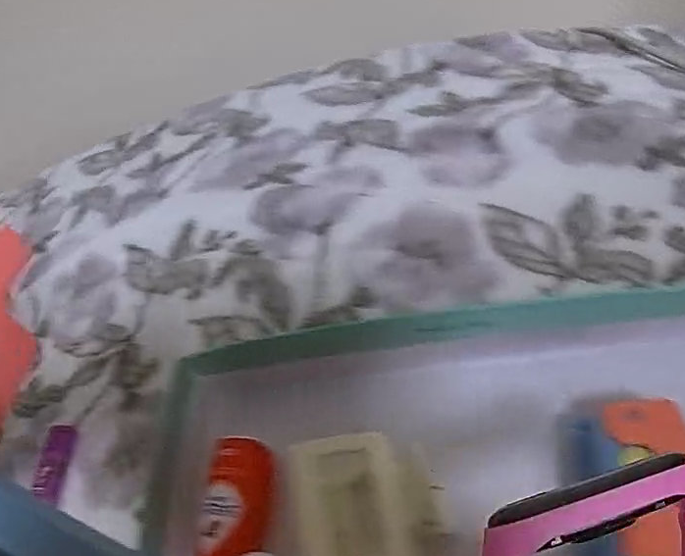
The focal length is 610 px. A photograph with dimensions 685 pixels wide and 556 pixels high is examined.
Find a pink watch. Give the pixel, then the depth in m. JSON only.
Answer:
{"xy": [618, 510], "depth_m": 0.100}

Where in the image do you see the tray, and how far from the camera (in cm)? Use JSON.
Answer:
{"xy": [461, 324], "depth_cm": 21.9}

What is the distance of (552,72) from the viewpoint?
0.345m

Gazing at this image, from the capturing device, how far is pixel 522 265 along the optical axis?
0.256 m

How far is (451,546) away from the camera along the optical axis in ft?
0.613

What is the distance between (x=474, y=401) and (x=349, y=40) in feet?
1.008

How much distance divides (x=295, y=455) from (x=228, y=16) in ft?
1.155

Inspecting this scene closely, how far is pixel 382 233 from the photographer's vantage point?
0.972 ft

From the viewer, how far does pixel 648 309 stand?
198 millimetres

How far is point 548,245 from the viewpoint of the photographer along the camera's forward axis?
0.848ft

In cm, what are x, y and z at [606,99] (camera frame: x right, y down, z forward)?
(14.3, -11.0, 31.5)

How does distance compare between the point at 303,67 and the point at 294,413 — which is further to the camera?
the point at 303,67

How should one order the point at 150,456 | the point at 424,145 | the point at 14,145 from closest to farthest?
1. the point at 150,456
2. the point at 424,145
3. the point at 14,145

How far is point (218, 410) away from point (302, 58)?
0.288 m

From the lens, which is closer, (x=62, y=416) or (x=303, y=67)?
(x=62, y=416)

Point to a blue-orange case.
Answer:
[638,451]

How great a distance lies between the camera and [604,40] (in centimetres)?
35.6

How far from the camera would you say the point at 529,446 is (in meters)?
0.200

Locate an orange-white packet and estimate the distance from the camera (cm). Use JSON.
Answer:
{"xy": [236, 510], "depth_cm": 20.5}

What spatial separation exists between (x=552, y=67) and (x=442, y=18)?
0.096 metres

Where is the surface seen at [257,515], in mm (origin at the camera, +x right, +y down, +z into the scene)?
(-33, 84, 207)
